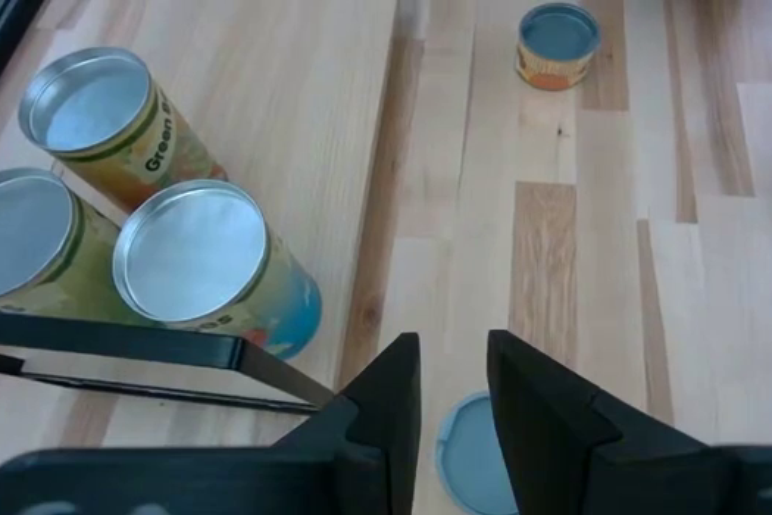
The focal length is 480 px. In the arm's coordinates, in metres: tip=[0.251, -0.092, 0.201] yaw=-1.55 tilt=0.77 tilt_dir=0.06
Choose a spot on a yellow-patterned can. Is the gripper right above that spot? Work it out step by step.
Yellow-patterned can: pixel (559, 30)
Going straight down, the gripper lands at: (440, 427)
Offset right in the picture ≈ 0.108 m
Offset up in the picture ≈ 0.316 m
Picture right, in the arm's axes = (cos(yaw), sin(yaw)) = (cos(-1.55), sin(-1.55)) = (0.021, -1.000)
Picture up, in the arm's axes = (-sin(yaw), cos(yaw)) = (1.000, 0.021)
Move = offset right * picture right + offset up * picture up = 0.108 * (0.021, -1.000) + 0.316 * (1.000, 0.021) = (0.318, -0.101) m
New position = tip + move = (0.251, -0.092) + (0.318, -0.101) = (0.569, -0.193) m
Length of the move = sqrt(0.318^2 + (-0.101)^2) = 0.334 m
Lined up (within 0.02 m)? 0.334 >= 0.02, so no
